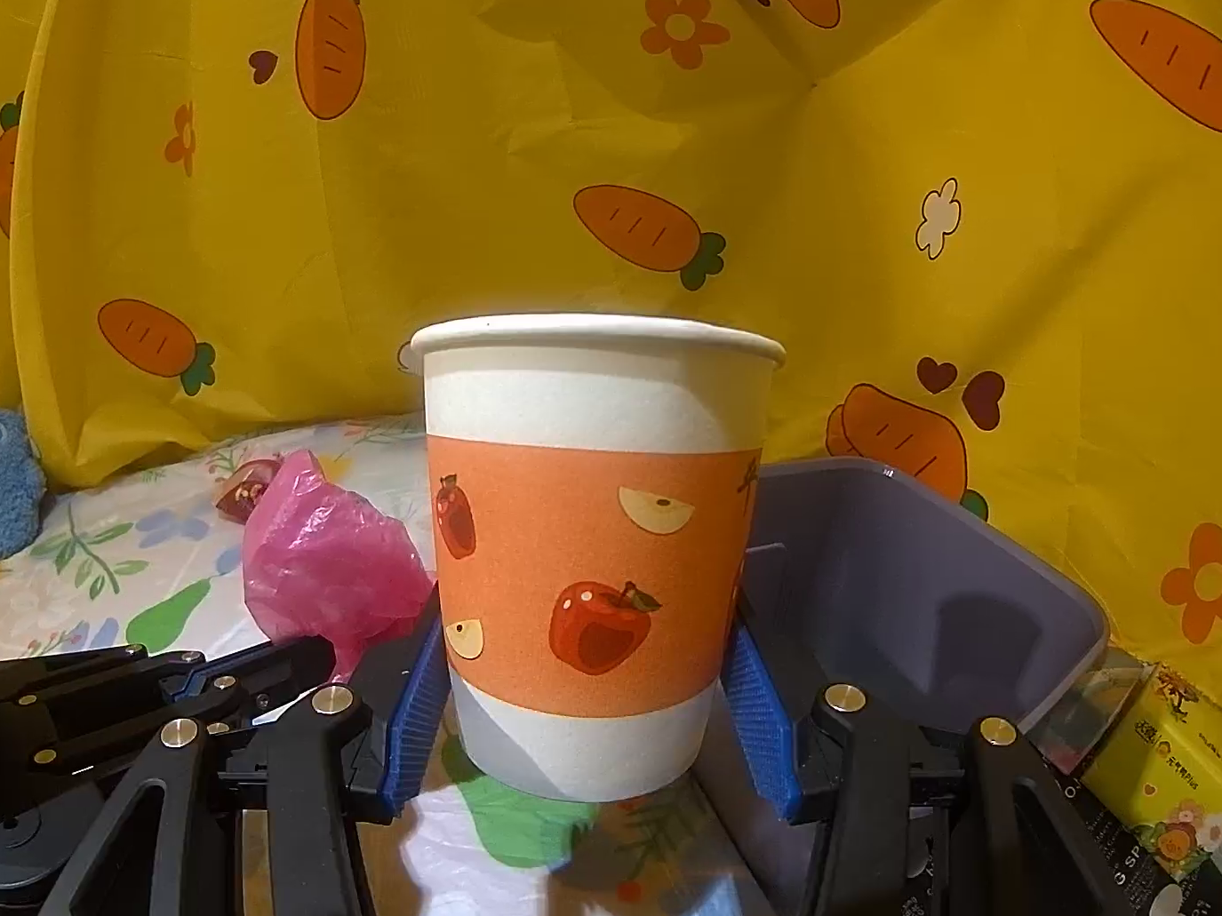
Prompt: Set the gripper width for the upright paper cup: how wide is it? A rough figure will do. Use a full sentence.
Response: The span of the upright paper cup from edge to edge is 5 cm.

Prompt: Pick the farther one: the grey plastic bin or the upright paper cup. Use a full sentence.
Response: Of the grey plastic bin and the upright paper cup, the camera is farther from the grey plastic bin.

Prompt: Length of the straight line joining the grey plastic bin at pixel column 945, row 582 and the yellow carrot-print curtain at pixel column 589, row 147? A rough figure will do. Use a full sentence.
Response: The grey plastic bin and the yellow carrot-print curtain are 49 cm apart.

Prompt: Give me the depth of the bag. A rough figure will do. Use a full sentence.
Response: Relative to the camera, the bag sits at a depth of 15 cm.

